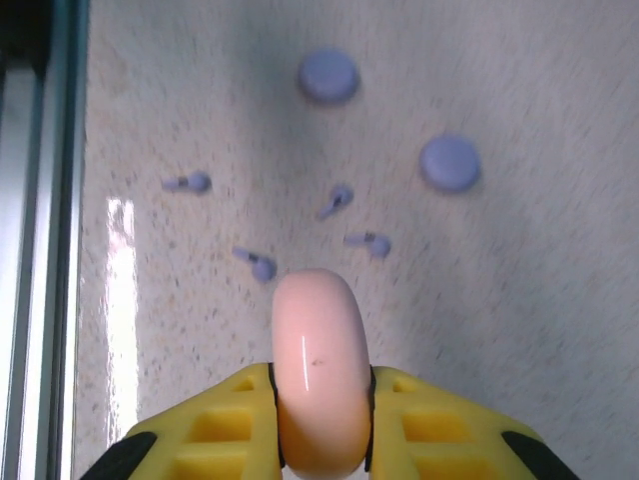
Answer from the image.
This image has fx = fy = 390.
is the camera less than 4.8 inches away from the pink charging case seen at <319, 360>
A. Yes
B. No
A
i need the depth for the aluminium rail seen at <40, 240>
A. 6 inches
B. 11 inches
B
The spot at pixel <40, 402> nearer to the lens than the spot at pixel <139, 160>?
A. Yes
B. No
A
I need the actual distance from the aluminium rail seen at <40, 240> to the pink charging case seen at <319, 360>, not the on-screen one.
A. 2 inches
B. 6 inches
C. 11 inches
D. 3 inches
C
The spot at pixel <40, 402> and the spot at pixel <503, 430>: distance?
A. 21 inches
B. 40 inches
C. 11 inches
C
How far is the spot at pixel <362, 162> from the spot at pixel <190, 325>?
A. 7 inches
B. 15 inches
A
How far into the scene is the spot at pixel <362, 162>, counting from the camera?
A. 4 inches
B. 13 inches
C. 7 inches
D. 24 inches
B
